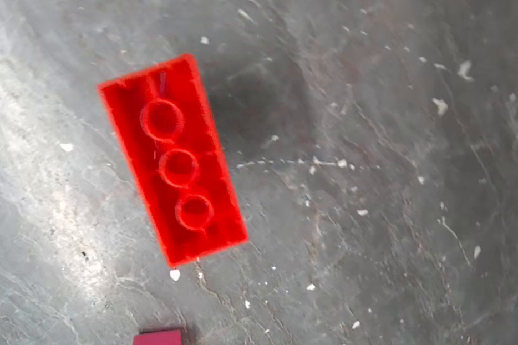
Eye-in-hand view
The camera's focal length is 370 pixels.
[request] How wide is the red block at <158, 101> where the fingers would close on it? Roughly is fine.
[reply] 3 cm.
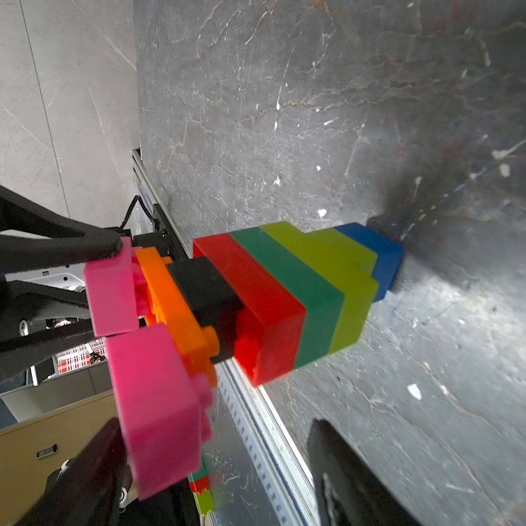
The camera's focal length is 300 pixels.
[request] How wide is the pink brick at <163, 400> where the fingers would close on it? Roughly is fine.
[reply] 3 cm.
